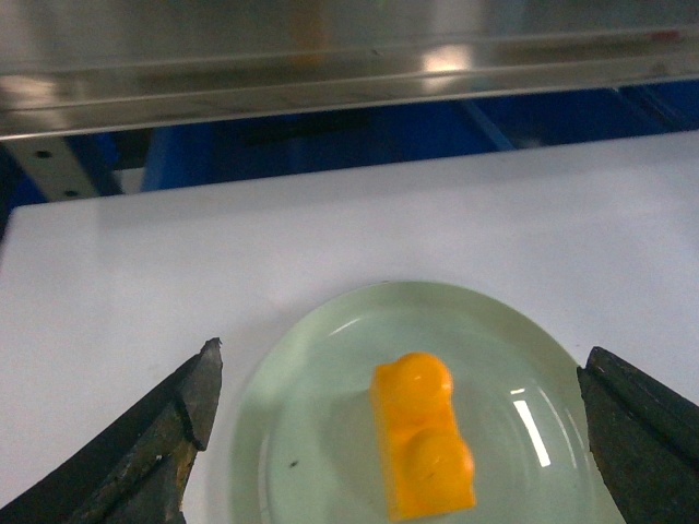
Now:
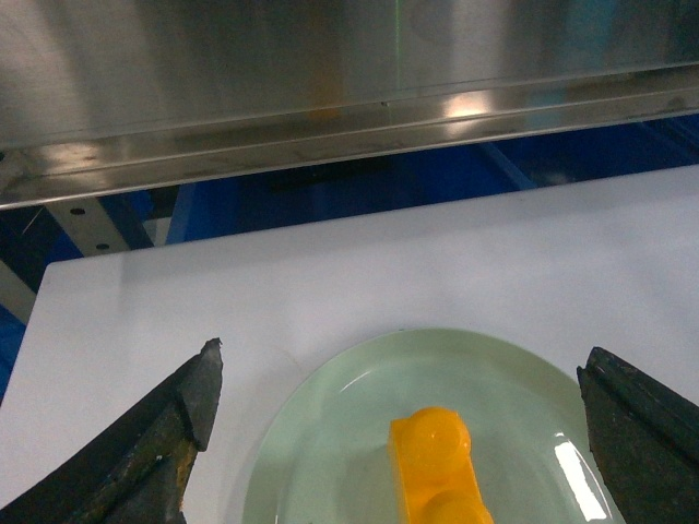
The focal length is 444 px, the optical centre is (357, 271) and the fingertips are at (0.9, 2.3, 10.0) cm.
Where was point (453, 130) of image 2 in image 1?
[438, 84]
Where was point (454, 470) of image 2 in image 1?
[435, 410]
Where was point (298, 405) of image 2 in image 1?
[283, 352]
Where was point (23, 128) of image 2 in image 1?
out of view
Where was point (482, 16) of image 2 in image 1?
out of view
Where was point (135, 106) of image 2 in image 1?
[95, 38]
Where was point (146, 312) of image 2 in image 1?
[126, 261]
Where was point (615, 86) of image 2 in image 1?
[600, 49]
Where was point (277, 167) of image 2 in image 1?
[261, 114]
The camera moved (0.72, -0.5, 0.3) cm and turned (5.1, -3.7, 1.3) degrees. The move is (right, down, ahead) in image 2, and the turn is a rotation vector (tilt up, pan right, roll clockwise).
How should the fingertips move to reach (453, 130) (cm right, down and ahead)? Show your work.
In image 1: (438, 84)
Lens distortion: small, but the point shifts too little to triangulate reliably
Depth ~ 26.2 cm
Right of the camera = (x - centre x) * depth / focal length = (453 - 357) * 26.2 / 444 = 5.7 cm
Down from the camera = (y - centre y) * depth / focal length = (130 - 271) * 26.2 / 444 = -8.3 cm
Offset = (right, down, depth) - fingertips = (5.7, -8.3, 26.2) - (0.9, 2.3, 10.0) = (4.8, -10.6, 16.2) cm
If I closed now, would that point be between the fingertips? no
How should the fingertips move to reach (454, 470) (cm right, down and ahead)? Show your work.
In image 1: (435, 410)
Lens distortion: small
With the camera's turn undone = (435, 410) rotated by (-5.1, 3.7, -1.3) degrees = (472, 455)
Parallax in x = 472 - 454 = 18 px
Pixels from centre = 472 - 357 = 115 px
Depth = (focal length * move right - pixels from centre * move ahead) / parallax = (444 * 0.72 - 115 * 0.3) / 18 = (319.68 - 34.5) / 18 = 285.18 / 18 = 15.8 cm
Right of the camera = (x - centre x) * depth / focal length = (454 - 357) * 15.8 / 444 = 3.5 cm
Down from the camera = (y - centre y) * depth / focal length = (470 - 271) * 15.8 / 444 = 7.1 cm
Offset = (right, down, depth) - fingertips = (3.5, 7.1, 15.8) - (0.9, 2.3, 10.0) = (2.6, 4.8, 5.8) cm
If I closed now, would that point be between the fingertips? no
